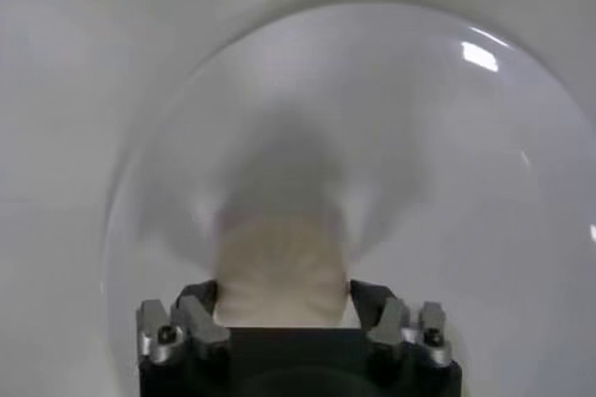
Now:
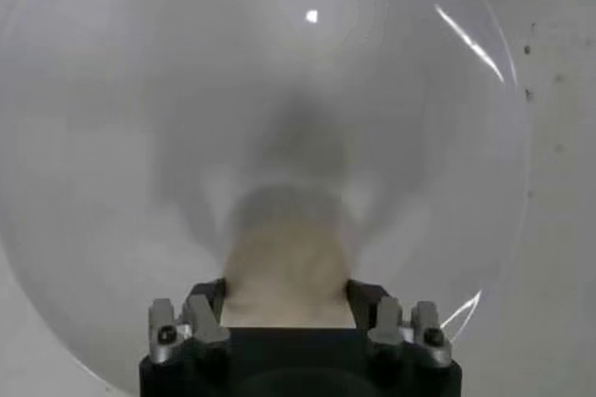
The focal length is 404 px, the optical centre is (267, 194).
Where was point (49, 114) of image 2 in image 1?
[161, 273]
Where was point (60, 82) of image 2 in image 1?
[169, 241]
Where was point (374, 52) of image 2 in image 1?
[463, 162]
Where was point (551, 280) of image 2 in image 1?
out of view
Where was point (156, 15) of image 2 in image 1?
[251, 160]
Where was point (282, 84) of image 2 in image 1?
[377, 206]
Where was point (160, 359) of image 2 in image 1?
on the gripper
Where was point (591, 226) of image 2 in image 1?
out of view
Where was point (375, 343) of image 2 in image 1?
on the gripper
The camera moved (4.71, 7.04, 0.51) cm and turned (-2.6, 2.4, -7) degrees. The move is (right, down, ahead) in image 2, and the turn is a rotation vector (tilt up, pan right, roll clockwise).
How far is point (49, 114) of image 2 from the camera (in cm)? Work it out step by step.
In image 1: (161, 273)
Lens distortion: small
With the camera's turn undone = (161, 273) rotated by (2.6, -2.4, 7) degrees = (136, 240)
Parallax in y = 240 - 114 = 126 px
Pixels from centre = 240 - 194 = 46 px
Depth = (focal length × move down - pixels from centre × move ahead) / parallax = (404 × 7.04 - 46 × 0.51) / 126 = (2844.16 - 23.46) / 126 = 2820.7 / 126 = 22.4 cm
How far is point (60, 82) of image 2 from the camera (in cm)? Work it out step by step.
In image 1: (169, 241)
Lens distortion: small
With the camera's turn undone = (169, 241) rotated by (2.6, -2.4, 7) degrees = (147, 210)
Parallax in y = 210 - 82 = 128 px
Pixels from centre = 210 - 194 = 16 px
Depth = (focal length × move down - pixels from centre × move ahead) / parallax = (404 × 7.04 - 16 × 0.51) / 128 = (2844.16 - 8.16) / 128 = 2836 / 128 = 22.2 cm
